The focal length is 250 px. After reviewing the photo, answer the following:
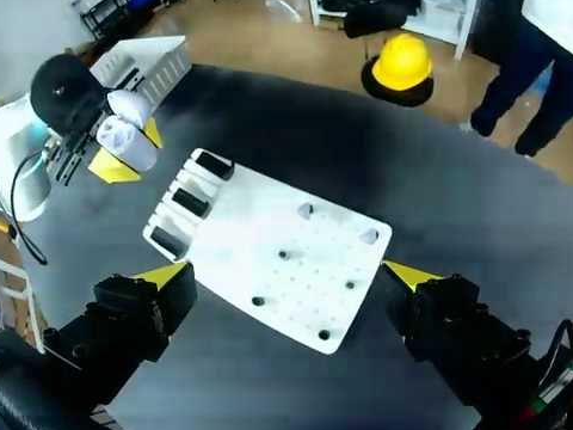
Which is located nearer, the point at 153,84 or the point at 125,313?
the point at 125,313

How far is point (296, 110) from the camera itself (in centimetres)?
36.0

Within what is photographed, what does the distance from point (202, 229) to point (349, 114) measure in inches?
10.33

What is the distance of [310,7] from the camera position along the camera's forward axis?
4.754 feet

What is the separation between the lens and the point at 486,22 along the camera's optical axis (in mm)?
918

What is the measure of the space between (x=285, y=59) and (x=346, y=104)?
144.8cm

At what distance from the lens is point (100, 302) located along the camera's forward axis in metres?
0.061

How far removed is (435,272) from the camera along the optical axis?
0.250m

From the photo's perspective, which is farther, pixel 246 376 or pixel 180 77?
pixel 180 77

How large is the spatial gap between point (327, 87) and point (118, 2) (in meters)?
4.331

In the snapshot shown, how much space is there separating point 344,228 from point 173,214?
0.750ft

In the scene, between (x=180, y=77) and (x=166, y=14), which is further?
(x=166, y=14)

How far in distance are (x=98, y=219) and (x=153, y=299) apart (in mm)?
422

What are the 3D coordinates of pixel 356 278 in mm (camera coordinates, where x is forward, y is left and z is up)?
(262, -74, -71)

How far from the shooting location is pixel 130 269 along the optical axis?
323 mm

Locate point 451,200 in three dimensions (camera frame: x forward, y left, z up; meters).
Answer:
(0.271, -0.208, 0.012)

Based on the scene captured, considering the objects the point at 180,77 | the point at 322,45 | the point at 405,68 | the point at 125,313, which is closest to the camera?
the point at 125,313

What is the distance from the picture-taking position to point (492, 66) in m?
1.141

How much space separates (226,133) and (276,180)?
5.01 inches

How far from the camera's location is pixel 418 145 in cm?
30.4

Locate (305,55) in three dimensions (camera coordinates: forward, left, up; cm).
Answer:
(146.6, -12.1, 107.3)

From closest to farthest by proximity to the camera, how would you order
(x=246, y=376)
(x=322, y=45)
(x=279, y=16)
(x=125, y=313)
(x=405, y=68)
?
(x=125, y=313)
(x=246, y=376)
(x=405, y=68)
(x=322, y=45)
(x=279, y=16)

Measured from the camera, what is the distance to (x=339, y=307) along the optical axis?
0.255m
